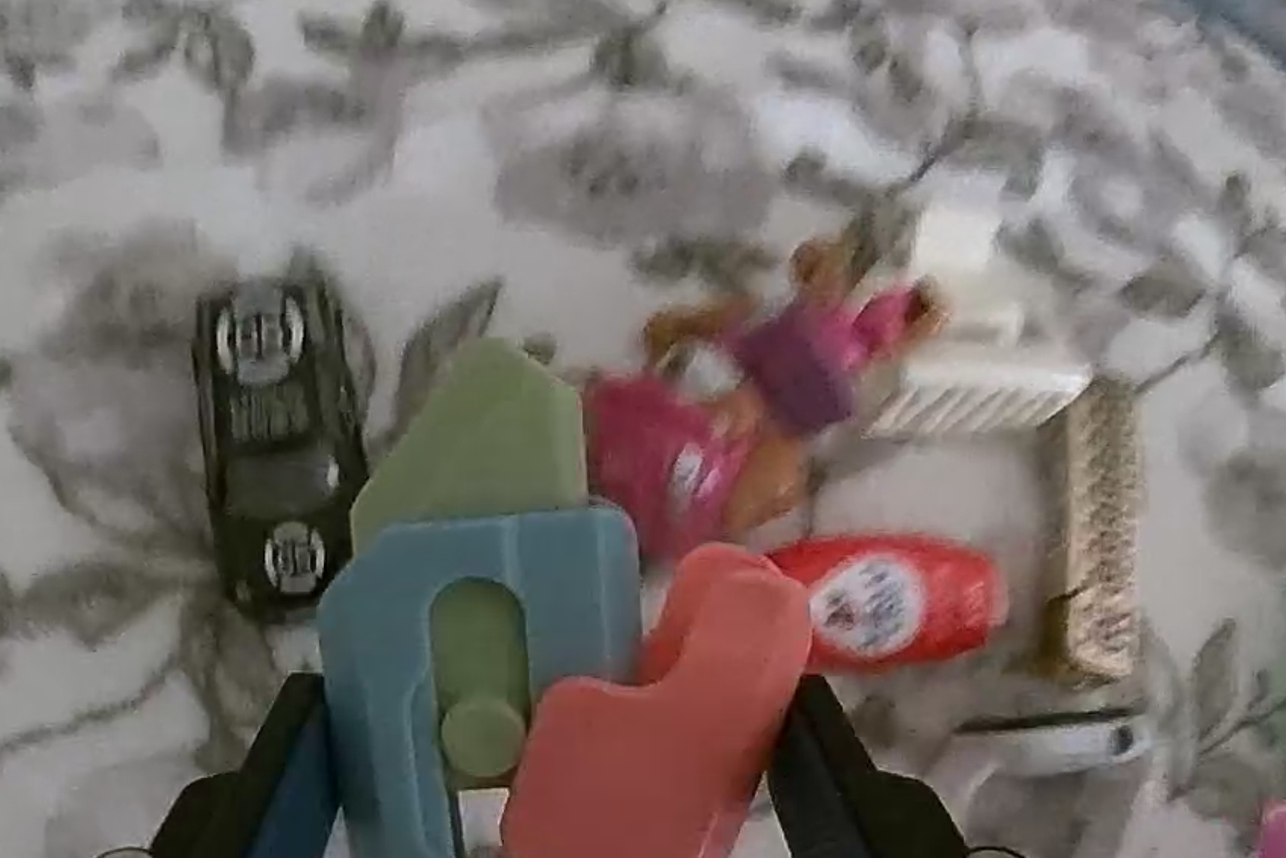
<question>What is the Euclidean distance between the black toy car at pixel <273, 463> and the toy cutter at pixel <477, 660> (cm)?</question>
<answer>8 cm</answer>
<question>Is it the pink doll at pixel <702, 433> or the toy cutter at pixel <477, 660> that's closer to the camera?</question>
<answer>It looks like the toy cutter is nearer.</answer>
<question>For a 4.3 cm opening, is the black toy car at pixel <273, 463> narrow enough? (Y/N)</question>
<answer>Y</answer>
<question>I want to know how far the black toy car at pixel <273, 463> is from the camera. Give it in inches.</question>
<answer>Somewhere near 7 in.</answer>
